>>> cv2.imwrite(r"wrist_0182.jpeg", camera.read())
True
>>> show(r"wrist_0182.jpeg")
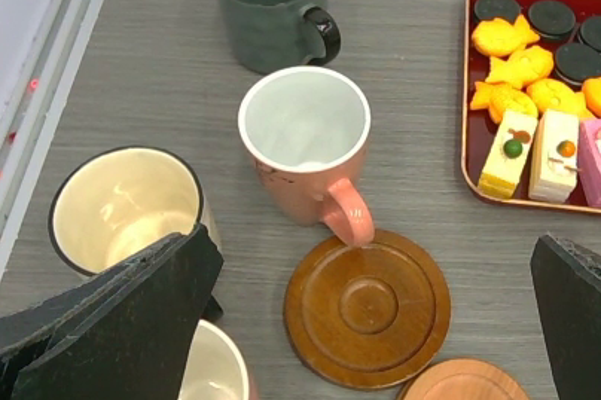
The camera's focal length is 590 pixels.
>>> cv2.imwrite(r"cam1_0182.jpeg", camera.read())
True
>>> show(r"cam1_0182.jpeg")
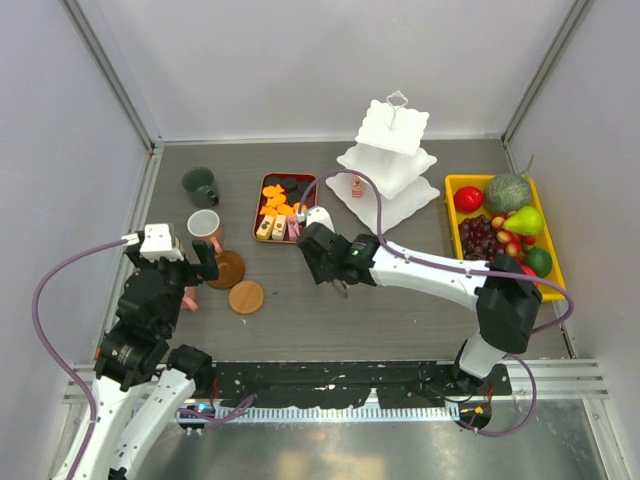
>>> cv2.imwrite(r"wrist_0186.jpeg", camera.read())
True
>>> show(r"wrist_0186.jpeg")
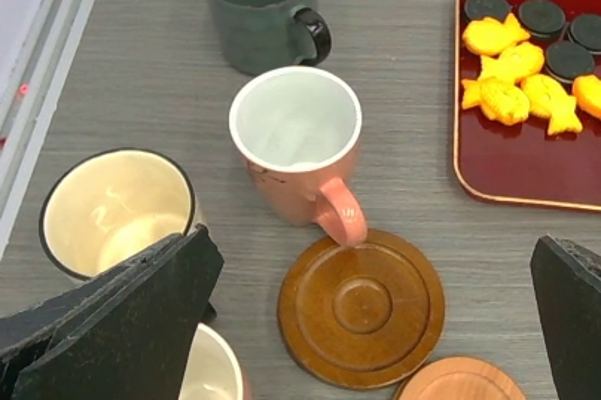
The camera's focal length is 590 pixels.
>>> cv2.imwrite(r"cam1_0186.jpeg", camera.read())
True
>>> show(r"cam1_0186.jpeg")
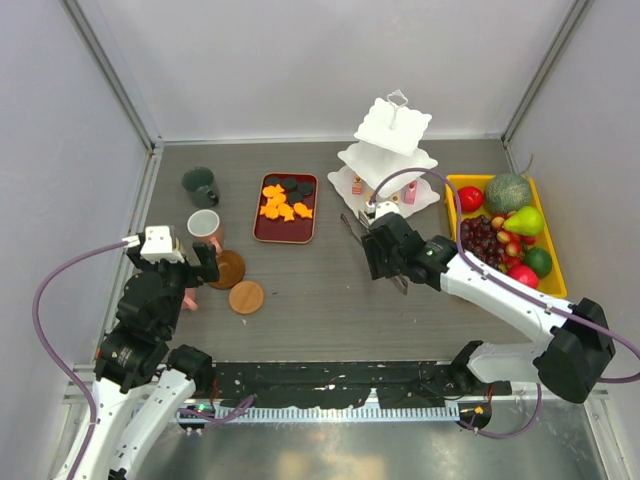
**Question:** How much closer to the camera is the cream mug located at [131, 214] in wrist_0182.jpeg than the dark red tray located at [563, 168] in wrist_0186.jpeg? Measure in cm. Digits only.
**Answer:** 7.3

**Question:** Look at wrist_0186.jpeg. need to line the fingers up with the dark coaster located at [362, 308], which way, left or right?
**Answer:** left

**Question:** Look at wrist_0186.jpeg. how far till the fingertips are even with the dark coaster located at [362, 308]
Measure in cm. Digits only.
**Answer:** 10.1

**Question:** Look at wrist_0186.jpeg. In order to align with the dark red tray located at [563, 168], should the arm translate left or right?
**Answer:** right

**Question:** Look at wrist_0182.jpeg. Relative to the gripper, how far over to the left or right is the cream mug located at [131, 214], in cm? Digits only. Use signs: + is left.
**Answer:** 16.9

